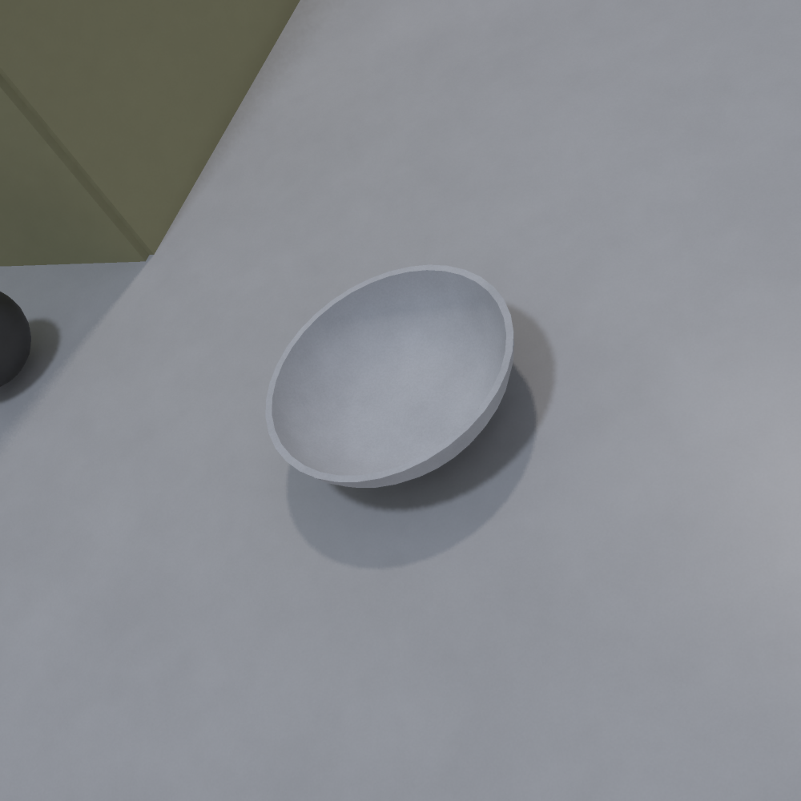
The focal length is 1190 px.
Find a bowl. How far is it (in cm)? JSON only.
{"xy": [392, 377], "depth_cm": 51.6}
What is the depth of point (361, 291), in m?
0.518
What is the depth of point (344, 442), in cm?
50.2
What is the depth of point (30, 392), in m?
0.628
